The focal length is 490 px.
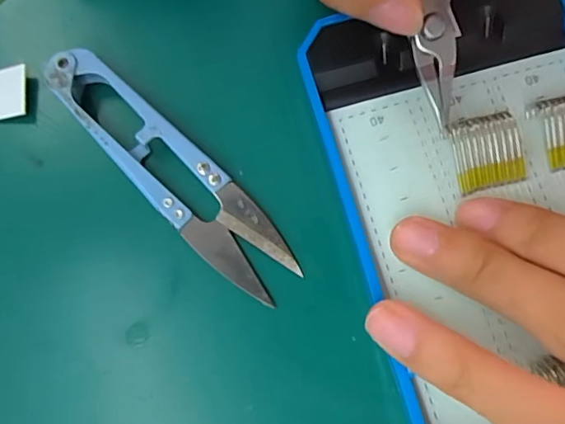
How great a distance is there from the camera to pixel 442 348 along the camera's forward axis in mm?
115

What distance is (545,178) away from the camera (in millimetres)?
146

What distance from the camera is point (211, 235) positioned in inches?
5.84

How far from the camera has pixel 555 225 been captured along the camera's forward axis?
123mm

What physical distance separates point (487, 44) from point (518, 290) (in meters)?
0.081

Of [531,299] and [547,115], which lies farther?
[547,115]

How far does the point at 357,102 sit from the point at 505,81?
47 mm

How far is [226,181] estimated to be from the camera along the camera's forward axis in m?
0.151

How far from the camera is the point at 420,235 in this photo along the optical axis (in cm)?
13.4

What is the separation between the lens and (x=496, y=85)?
0.508ft

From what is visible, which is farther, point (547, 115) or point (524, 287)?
point (547, 115)

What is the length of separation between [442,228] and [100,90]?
0.390 ft

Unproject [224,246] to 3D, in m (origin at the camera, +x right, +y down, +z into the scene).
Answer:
(-0.017, 0.010, 0.147)

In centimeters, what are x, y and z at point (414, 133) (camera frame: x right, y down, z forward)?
(4.1, -2.4, 15.2)

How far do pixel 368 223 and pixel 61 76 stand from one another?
0.108m

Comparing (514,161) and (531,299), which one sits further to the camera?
(514,161)

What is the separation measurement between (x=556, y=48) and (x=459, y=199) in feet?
0.198

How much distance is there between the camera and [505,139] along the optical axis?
14.5 cm

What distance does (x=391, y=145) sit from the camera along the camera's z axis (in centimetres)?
15.1

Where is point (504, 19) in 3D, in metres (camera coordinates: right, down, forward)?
(0.070, -0.061, 0.155)

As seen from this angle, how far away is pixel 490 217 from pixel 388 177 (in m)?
0.031
